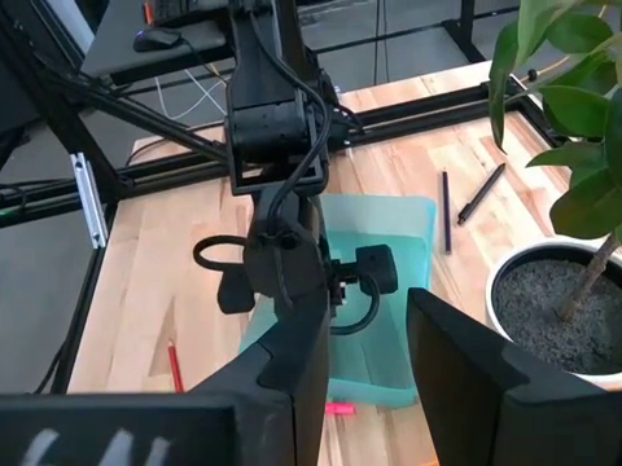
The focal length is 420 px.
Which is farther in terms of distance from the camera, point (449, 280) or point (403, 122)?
point (403, 122)

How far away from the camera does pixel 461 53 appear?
2590 mm

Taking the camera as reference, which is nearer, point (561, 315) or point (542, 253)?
point (561, 315)

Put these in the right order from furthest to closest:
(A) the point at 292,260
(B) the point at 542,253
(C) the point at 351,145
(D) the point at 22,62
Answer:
(C) the point at 351,145, (D) the point at 22,62, (B) the point at 542,253, (A) the point at 292,260

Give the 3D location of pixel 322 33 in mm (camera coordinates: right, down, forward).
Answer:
(87, -1527, 3192)

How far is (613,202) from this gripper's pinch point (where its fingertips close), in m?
0.118

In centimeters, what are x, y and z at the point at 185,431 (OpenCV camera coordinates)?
(-1.0, 1.7, 3.6)

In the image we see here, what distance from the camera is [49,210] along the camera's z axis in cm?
77.3

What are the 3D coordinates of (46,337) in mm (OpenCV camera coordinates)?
(-1045, 412, 1705)

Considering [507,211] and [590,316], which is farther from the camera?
[507,211]

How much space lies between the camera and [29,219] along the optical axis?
30.60 inches

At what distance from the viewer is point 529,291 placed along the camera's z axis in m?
0.360

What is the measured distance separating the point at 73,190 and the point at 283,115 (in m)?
0.629

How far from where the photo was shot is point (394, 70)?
259.4cm

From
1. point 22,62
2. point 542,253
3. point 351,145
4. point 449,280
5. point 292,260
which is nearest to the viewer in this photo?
point 292,260

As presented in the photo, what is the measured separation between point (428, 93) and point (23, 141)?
3020 millimetres

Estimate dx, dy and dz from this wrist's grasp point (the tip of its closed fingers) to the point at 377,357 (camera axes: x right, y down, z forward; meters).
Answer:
(0.060, 0.124, 0.366)

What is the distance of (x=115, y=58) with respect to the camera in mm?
1044

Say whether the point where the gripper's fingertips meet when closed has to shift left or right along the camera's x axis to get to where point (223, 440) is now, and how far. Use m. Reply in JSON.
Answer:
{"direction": "left", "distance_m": 0.024}

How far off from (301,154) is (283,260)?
0.089 metres

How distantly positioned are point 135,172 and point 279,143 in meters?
0.546

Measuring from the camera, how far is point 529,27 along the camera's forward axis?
146mm

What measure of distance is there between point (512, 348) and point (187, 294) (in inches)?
22.16

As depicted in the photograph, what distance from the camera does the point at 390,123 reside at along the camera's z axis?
0.756m

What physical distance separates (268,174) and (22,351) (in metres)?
1.791

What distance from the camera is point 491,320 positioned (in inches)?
13.06

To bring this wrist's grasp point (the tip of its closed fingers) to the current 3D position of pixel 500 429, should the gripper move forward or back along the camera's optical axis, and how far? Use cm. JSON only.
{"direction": "back", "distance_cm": 5.1}
